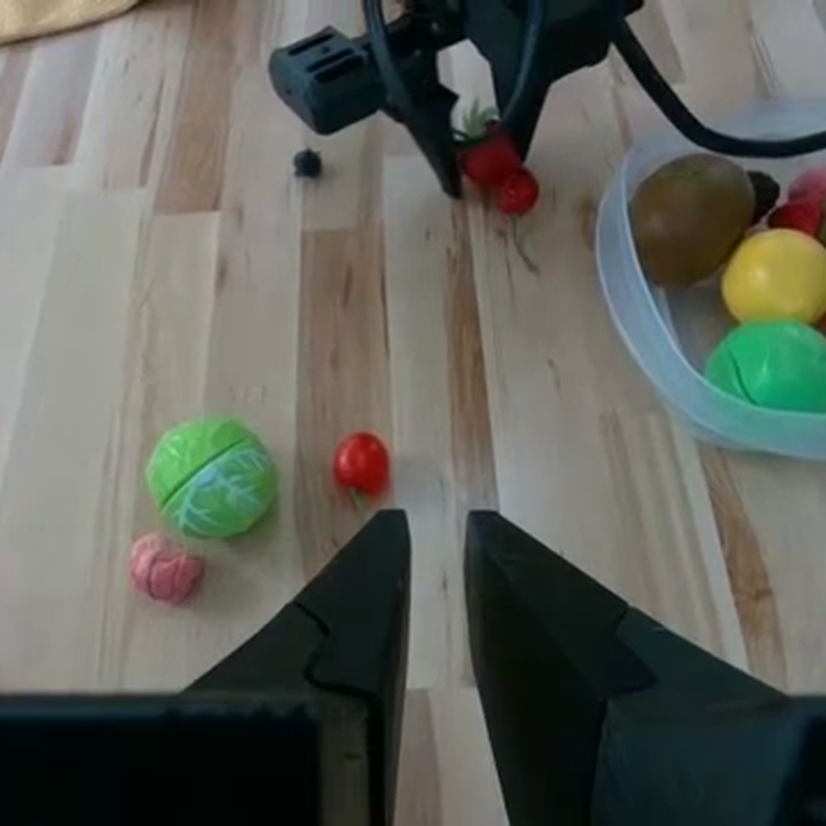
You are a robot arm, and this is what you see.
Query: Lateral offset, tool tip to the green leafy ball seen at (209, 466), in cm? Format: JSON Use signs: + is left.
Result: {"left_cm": 7.6}
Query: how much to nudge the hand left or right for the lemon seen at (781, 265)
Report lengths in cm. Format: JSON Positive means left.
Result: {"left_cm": -15.6}
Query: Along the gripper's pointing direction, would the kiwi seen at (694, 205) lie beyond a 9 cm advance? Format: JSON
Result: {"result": true}
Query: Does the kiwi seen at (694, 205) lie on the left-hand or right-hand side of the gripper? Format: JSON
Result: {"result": "right"}
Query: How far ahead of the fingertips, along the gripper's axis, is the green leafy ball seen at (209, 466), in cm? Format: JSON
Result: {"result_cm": 16.0}
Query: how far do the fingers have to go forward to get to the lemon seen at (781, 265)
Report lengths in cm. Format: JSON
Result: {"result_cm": 21.6}
